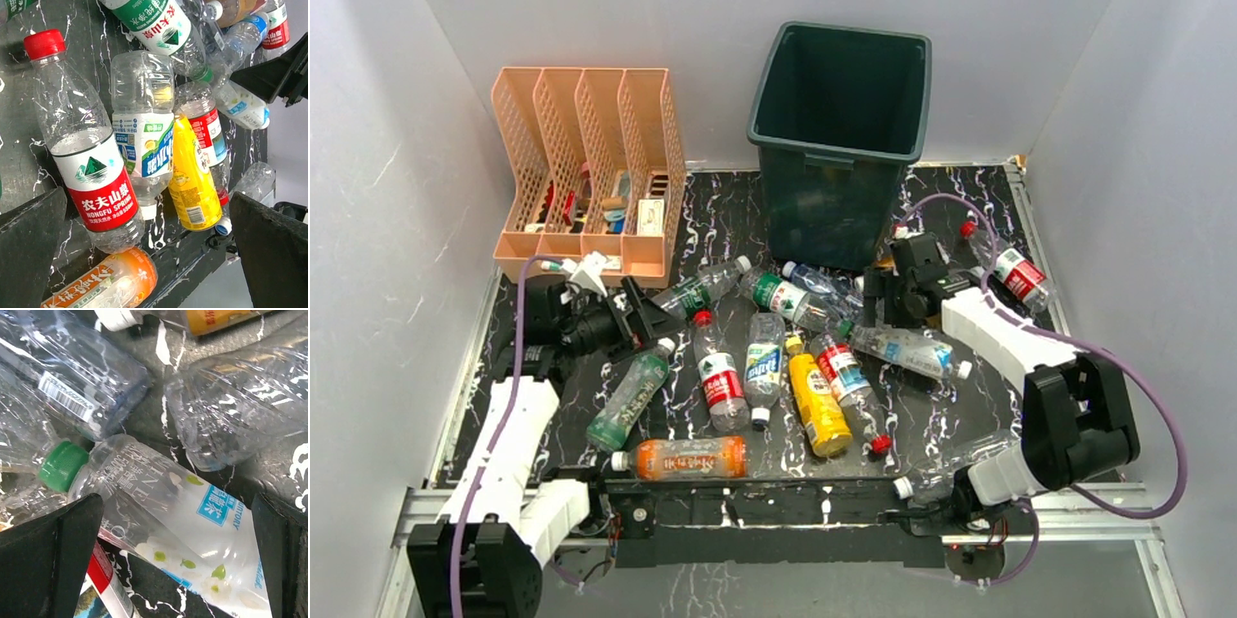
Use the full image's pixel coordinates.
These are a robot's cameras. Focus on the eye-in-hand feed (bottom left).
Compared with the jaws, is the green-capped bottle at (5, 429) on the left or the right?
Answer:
Left.
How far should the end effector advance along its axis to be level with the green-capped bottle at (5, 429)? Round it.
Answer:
~4 cm.
